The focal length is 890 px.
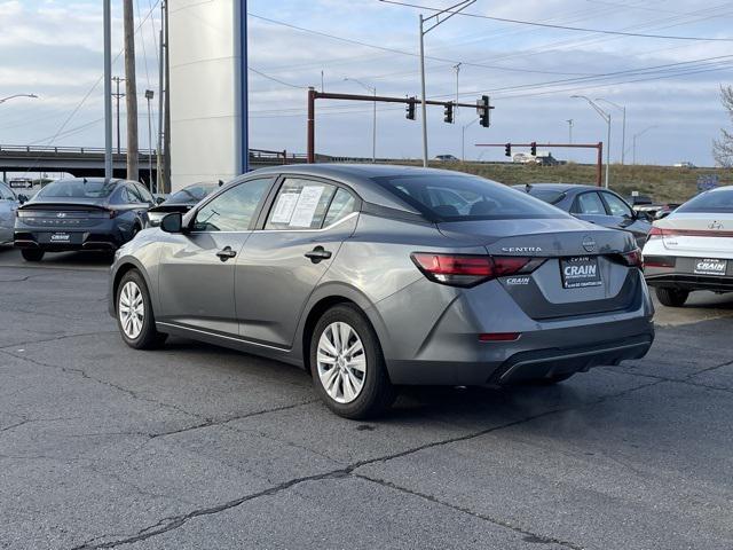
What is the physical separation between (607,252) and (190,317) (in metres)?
3.27

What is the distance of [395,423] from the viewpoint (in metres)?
5.57

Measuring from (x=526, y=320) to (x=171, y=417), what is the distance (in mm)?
2304

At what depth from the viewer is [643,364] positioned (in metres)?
7.48

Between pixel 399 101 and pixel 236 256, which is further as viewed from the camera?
pixel 399 101

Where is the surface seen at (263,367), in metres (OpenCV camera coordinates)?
(-0.83, 0.74, 7.20)

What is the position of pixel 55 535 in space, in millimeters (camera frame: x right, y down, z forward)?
(-1317, 1104, 3785)

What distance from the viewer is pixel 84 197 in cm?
1578

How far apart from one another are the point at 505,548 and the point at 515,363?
4.98 ft

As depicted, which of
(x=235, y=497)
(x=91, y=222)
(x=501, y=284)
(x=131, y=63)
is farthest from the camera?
(x=131, y=63)

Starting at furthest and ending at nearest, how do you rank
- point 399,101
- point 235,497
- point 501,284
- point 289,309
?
point 399,101, point 289,309, point 501,284, point 235,497

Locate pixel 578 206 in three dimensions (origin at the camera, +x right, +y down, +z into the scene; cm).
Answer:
(315, -101, 1327)

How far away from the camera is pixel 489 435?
211 inches

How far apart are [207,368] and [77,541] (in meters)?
3.43

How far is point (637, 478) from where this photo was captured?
4605 mm

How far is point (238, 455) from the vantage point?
4883mm

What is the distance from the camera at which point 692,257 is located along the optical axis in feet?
33.7

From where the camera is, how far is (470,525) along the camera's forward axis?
3.94 meters

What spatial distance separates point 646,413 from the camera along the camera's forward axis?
5938mm

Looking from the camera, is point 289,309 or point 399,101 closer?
point 289,309

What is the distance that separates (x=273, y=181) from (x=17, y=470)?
9.26ft

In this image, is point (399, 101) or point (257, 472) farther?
point (399, 101)

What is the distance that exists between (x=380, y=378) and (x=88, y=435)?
1744 mm
